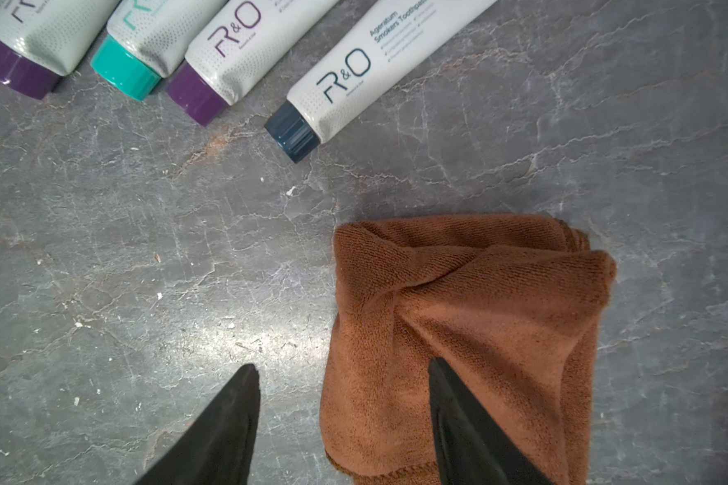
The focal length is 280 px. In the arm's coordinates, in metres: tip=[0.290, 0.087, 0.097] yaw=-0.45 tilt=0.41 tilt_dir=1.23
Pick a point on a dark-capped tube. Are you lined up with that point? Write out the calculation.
Dark-capped tube: pixel (337, 88)
Spot straight below the gripper: (348, 325)
Offset right in the image ≈ -0.006 m
Offset up in the image ≈ 0.116 m
Image right, in the arm's axes = (cos(yaw), sin(yaw)) = (cos(-0.45), sin(-0.45)) = (0.900, -0.435)
Image up, in the arm's axes = (-sin(yaw), cos(yaw)) = (0.435, 0.900)
Move = offset right × image right + offset up × image up = -0.006 × (0.900, -0.435) + 0.116 × (0.435, 0.900) = (0.045, 0.107) m
Goal = tip + move = (0.290, 0.087) + (0.045, 0.107) = (0.335, 0.194) m
Length of the move = √(0.045² + 0.107²) = 0.116 m
Lined up (within 0.02 m)? 0.116 ≥ 0.02, so no
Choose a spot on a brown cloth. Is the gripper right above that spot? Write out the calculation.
Brown cloth: pixel (465, 298)
Spot straight below the gripper: (348, 325)
Offset right in the image ≈ 0.063 m
Offset up in the image ≈ 0.014 m
Image right, in the arm's axes = (cos(yaw), sin(yaw)) = (cos(-0.45), sin(-0.45)) = (0.900, -0.435)
Image up, in the arm's axes = (-sin(yaw), cos(yaw)) = (0.435, 0.900)
Move = offset right × image right + offset up × image up = 0.063 × (0.900, -0.435) + 0.014 × (0.435, 0.900) = (0.063, -0.015) m
Goal = tip + move = (0.290, 0.087) + (0.063, -0.015) = (0.353, 0.072) m
Length of the move = √(0.063² + (-0.015)²) = 0.065 m
Lined up (within 0.02 m)? 0.065 ≥ 0.02, so no
